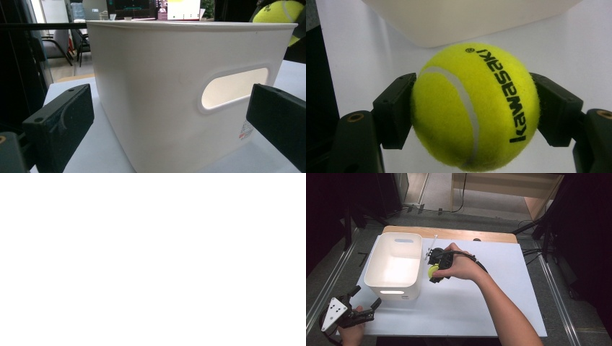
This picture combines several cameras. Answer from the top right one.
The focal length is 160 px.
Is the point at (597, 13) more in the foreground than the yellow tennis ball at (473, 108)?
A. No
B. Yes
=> A. No
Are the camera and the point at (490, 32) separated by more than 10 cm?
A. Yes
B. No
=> A. Yes
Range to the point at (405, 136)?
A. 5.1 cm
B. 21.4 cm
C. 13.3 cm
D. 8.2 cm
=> D. 8.2 cm
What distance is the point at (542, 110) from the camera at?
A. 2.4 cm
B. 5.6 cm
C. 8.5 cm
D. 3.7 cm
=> C. 8.5 cm
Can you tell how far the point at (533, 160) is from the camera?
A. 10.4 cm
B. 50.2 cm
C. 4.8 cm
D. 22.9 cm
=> D. 22.9 cm
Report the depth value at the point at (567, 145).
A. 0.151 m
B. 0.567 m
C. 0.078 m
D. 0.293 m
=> C. 0.078 m
